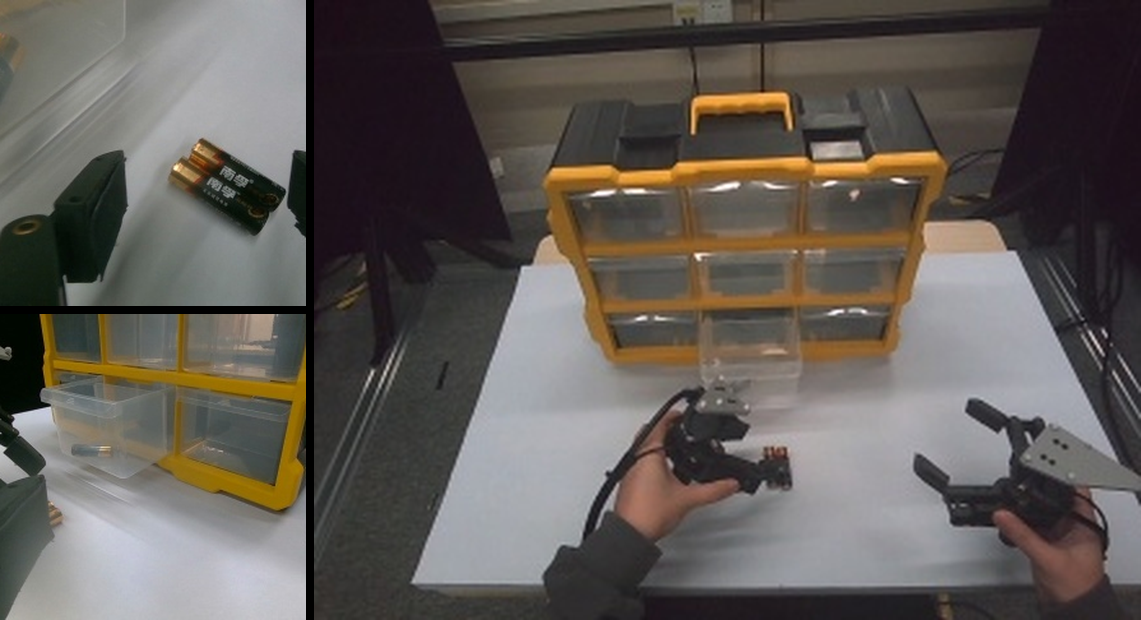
The distance between the lens and point (180,99) is 167 mm.
The distance between the lens and point (181,69) is 177 mm.
The distance between the lens and point (91,103) is 160 mm.
The distance between the lens and point (78,37) is 181 mm.
The distance between the lens and point (20,32) is 178 mm.
The distance between the lens and point (140,28) is 190 mm.
Along the camera's viewing axis, point (32,105) is 156 mm out.
